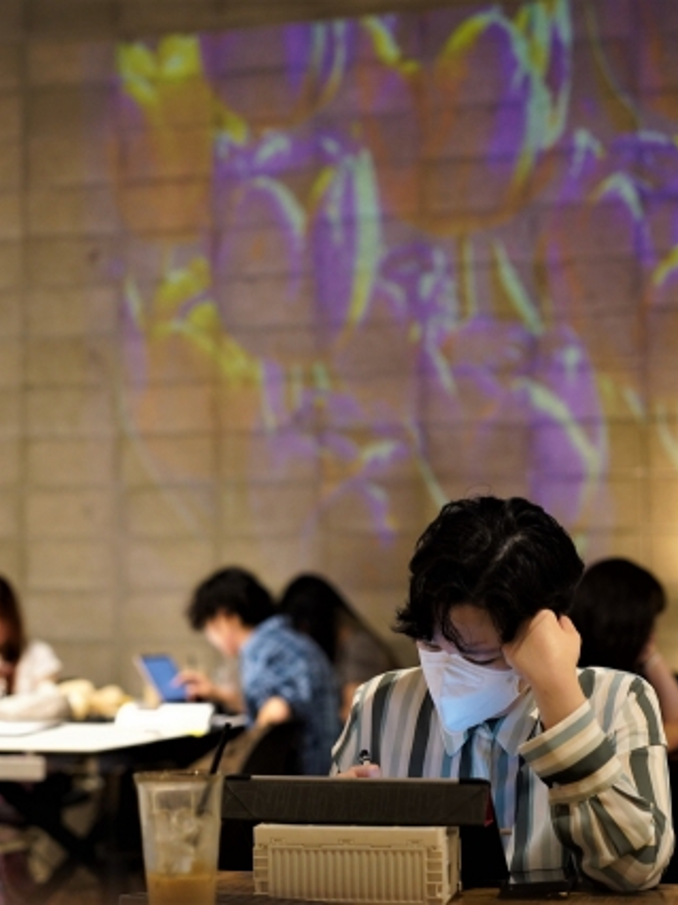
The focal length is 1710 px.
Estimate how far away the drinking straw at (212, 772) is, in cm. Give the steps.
Endpoints: (228, 722), (198, 815)
Actual size ≈ 10.7 cm
Apparent size = sqrt((228 - 198)^2 + (815 - 722)^2) = 98 px
Depth = focal length * actual size / apparent size = 1710 * 10.7 / 98 = 186.7 cm
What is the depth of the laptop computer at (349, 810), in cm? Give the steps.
Endpoints: (224, 812), (495, 815)
Actual size ≈ 32.3 cm
Apparent size = sqrt((495 - 224)^2 + (815 - 812)^2) = 271 px
Depth = focal length * actual size / apparent size = 1710 * 32.3 / 271 = 203.8 cm
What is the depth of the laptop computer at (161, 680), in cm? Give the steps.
Endpoints: (148, 653), (182, 702)
Actual size ≈ 26.5 cm
Apparent size = sqrt((182 - 148)^2 + (702 - 653)^2) = 60 px
Depth = focal length * actual size / apparent size = 1710 * 26.5 / 60 = 755.2 cm
